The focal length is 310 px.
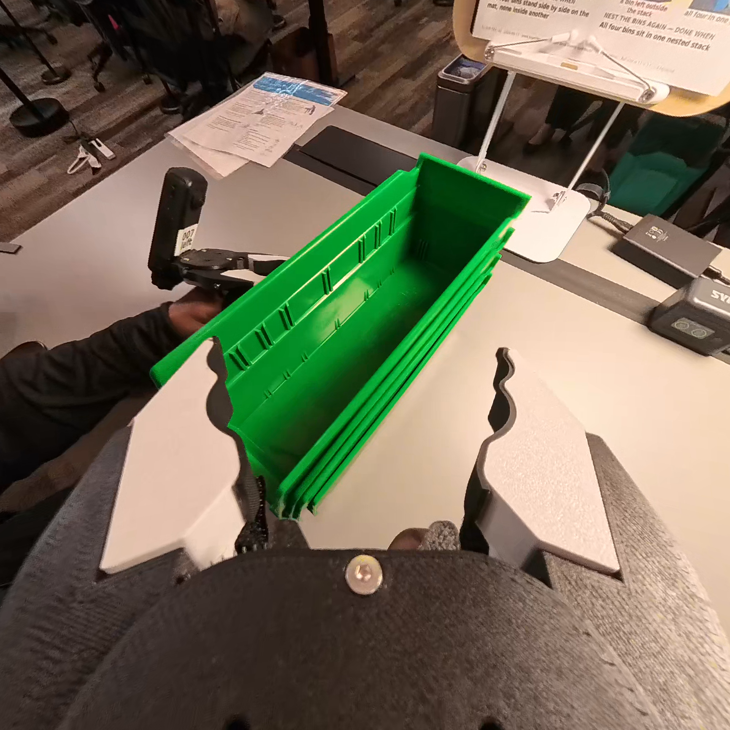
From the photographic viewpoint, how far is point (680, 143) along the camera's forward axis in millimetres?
1347

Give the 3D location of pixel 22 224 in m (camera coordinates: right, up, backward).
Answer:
(-2.083, 0.851, -1.861)

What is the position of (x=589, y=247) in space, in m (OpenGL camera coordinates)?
(0.330, 0.172, -0.450)

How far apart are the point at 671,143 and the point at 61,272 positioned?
2.211 meters

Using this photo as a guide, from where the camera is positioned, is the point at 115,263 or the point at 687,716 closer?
the point at 687,716

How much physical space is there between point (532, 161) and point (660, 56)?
6.096 feet

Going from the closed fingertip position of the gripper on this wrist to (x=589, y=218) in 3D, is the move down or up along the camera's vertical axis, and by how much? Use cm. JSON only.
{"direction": "up", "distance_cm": 21.3}

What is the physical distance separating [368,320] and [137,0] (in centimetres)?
228.6

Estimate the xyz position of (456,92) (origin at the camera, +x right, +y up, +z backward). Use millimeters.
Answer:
(485, 1436, -1617)

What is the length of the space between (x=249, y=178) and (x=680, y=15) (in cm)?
58.4

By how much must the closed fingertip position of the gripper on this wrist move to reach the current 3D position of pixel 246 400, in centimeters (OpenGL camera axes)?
(-9.5, -4.3, -9.6)

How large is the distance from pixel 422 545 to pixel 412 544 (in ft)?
0.930

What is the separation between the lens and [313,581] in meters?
0.049

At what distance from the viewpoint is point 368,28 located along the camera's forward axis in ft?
8.720

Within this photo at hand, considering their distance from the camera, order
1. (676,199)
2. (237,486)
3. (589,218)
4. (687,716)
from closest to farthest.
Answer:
(687,716) < (237,486) < (589,218) < (676,199)

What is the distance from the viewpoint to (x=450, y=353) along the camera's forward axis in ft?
1.297

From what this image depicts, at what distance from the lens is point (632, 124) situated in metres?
1.600

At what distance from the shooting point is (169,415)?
8.6cm

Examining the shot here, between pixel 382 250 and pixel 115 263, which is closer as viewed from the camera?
pixel 382 250

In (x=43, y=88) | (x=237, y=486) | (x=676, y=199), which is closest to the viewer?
(x=237, y=486)

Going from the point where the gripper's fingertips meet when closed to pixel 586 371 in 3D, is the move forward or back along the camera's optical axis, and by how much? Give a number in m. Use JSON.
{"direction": "forward", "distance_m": 0.219}

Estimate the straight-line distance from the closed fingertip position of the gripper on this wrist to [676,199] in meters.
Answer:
2.147

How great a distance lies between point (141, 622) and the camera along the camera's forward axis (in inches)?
1.78

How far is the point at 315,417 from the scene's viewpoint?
270 mm

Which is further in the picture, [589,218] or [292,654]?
[589,218]

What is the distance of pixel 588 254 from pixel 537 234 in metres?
0.077

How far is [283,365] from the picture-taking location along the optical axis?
0.872ft
